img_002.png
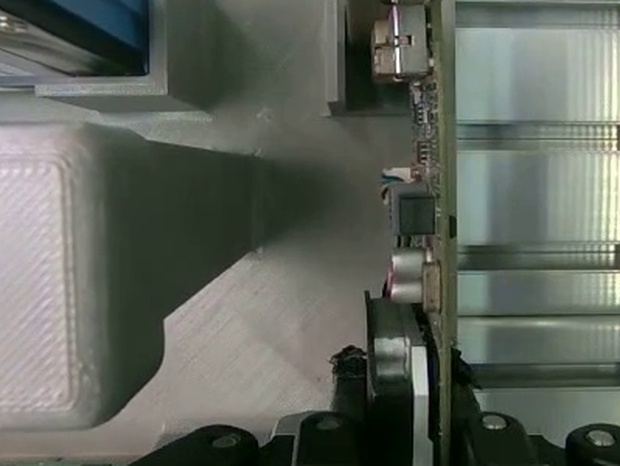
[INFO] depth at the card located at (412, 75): 0.120 metres
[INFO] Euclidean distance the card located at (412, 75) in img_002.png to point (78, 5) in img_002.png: 0.068 metres
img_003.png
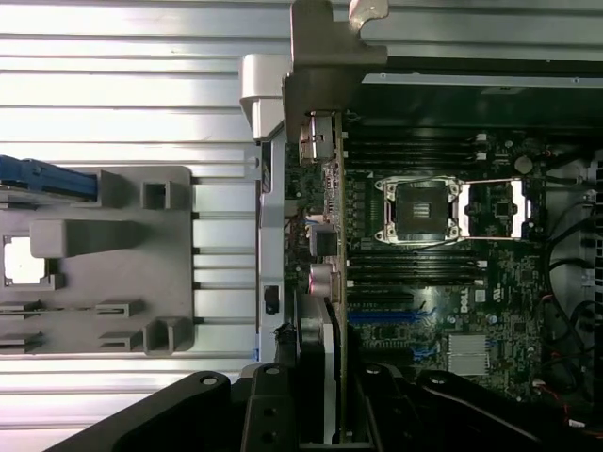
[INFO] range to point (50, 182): 0.305 metres
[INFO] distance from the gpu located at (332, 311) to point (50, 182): 0.286 metres
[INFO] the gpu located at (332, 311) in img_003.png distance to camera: 0.136 metres
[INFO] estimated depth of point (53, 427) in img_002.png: 0.059 metres
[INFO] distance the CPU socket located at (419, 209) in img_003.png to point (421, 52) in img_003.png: 0.182 metres
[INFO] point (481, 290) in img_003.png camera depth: 0.408 metres
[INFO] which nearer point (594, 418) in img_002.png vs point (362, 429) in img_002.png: point (362, 429) in img_002.png
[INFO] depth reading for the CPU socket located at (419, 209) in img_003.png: 0.404 metres
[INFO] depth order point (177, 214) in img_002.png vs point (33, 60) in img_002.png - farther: point (33, 60) in img_002.png
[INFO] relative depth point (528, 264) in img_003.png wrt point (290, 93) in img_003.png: 0.294 metres
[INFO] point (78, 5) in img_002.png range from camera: 0.124 metres
